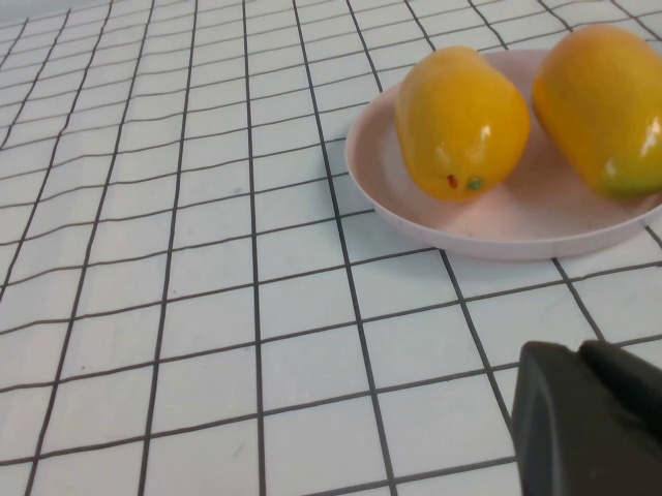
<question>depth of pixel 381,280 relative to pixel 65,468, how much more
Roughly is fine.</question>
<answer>Around 0.04 metres</answer>
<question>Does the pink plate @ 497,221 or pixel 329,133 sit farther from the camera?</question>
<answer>Pixel 329,133</answer>
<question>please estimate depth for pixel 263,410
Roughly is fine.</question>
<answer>Around 0.28 metres</answer>
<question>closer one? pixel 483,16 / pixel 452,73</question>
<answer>Pixel 452,73</answer>
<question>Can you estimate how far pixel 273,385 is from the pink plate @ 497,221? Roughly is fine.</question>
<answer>Around 0.15 metres</answer>
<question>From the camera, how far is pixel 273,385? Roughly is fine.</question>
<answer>Around 0.28 metres</answer>
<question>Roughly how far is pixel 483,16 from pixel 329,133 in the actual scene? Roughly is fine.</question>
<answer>Around 0.19 metres</answer>
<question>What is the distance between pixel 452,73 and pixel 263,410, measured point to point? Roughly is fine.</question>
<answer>Around 0.19 metres</answer>
